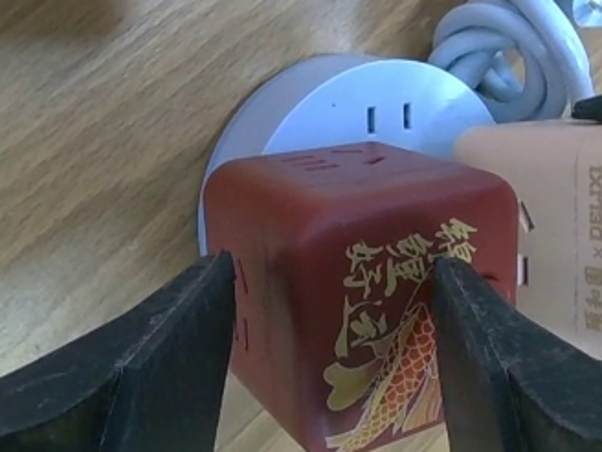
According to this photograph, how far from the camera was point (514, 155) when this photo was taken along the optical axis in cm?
17.5

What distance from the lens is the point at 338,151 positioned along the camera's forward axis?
18.6 cm

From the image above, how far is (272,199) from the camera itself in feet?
0.479

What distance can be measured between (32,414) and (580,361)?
0.064 meters

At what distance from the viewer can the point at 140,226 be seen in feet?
0.682

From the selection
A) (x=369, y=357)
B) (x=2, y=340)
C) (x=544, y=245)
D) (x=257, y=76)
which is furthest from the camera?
(x=257, y=76)

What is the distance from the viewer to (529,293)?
0.575 feet

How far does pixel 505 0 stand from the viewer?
8.52 inches

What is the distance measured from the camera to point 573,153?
6.36 inches

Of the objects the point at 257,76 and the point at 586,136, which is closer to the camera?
the point at 586,136

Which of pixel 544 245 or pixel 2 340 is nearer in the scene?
pixel 544 245

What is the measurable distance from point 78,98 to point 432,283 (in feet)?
0.351

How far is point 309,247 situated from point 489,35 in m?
0.125

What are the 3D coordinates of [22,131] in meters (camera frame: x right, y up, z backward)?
(-0.070, 0.024, -0.187)

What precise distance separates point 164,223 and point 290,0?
0.251ft

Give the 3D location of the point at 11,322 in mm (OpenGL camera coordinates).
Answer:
(-76, -25, -196)

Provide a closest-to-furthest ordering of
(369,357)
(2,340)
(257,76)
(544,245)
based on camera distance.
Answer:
(369,357) < (544,245) < (2,340) < (257,76)

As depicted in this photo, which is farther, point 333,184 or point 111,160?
point 111,160

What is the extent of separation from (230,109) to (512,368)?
145mm

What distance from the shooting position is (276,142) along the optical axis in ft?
0.621

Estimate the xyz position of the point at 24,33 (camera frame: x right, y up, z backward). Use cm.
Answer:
(-6.9, 4.8, -18.3)

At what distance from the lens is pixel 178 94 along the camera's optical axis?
0.673ft

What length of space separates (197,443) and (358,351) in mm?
37
